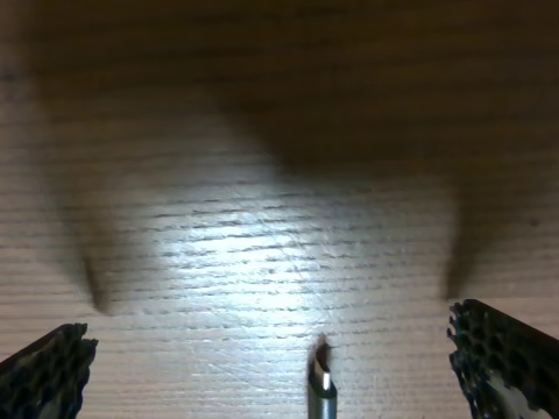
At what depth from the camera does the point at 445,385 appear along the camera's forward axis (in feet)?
0.399

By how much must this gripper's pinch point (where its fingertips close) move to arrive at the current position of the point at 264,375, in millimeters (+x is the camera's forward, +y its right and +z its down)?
(22, 2, 17)

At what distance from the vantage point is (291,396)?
12.1 centimetres

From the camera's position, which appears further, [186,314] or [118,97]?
[186,314]

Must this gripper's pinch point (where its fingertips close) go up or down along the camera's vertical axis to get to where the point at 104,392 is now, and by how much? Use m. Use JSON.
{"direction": "down", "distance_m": 0.025}

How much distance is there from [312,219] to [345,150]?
1.8 cm

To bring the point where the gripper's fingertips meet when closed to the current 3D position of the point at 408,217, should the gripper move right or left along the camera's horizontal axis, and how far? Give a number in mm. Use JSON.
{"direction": "right", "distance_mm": 37}

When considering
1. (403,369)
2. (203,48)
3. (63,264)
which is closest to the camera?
(203,48)

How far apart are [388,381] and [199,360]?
0.059m

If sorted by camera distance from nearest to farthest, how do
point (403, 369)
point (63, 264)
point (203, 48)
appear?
point (203, 48), point (63, 264), point (403, 369)

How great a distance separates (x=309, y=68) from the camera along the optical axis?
0.076m

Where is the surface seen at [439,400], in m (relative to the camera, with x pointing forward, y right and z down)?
(0.125, 0.051, 0.062)

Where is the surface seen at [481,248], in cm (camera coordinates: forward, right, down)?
(9.8, 5.1, 1.0)

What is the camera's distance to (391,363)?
116 mm

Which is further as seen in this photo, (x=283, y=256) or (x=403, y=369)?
(x=403, y=369)

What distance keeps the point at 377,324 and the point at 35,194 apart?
0.095m

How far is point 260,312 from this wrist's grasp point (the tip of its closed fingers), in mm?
12

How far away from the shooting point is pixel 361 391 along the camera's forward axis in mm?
121

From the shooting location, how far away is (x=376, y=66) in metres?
0.077

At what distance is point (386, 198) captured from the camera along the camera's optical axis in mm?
91

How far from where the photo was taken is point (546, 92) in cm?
8.1

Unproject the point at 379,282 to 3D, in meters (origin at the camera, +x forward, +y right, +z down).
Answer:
(0.102, 0.026, 0.019)

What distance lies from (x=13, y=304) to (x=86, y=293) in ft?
0.073

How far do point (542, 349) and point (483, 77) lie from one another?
5.4 cm

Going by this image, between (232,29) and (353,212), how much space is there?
49mm

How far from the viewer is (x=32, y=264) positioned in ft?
0.311

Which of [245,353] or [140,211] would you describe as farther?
[245,353]
